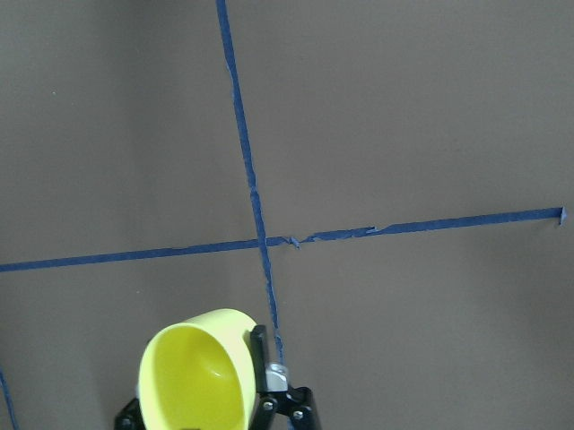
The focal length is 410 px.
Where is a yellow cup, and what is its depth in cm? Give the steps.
Location: (195, 367)
Edge pixels: (140, 369), (252, 369)
Apparent size = 252 - 140 = 112 px
Physical size: about 7.5 cm
Depth = focal length * physical size / apparent size = 410 * 7.5 / 112 = 27.5 cm
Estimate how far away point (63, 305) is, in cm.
52.6
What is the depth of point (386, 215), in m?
0.435
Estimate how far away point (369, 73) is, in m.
0.412
